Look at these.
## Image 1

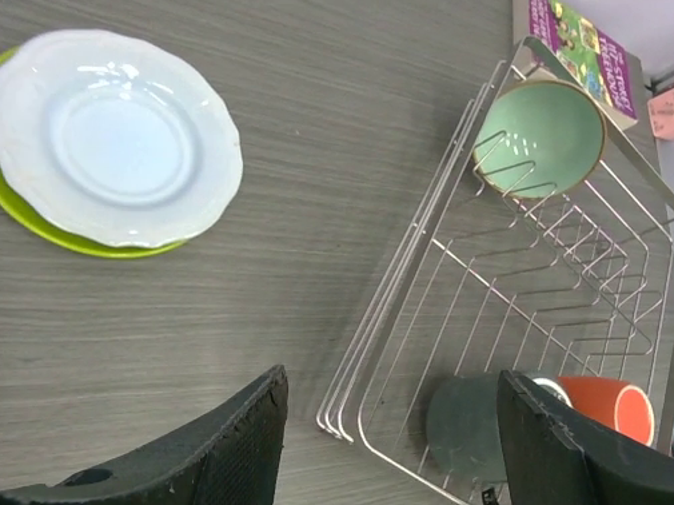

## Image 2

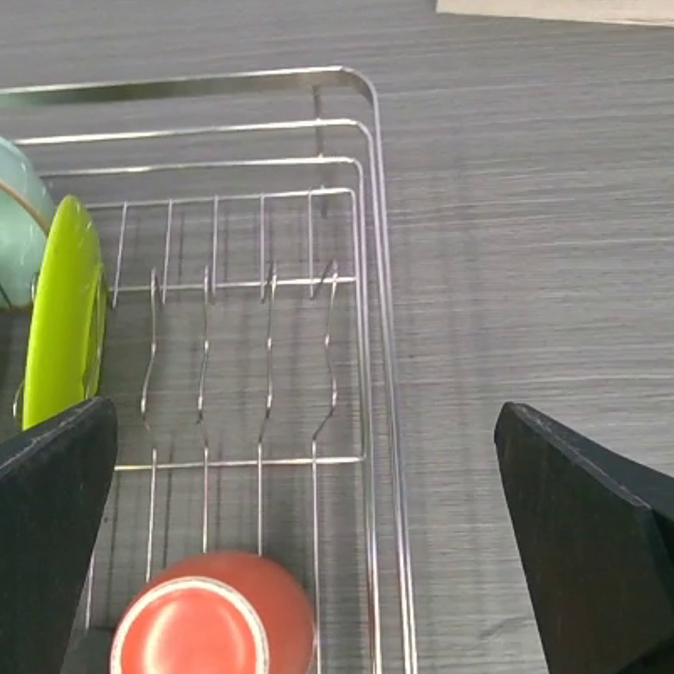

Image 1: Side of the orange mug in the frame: right.
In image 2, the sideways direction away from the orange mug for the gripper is right.
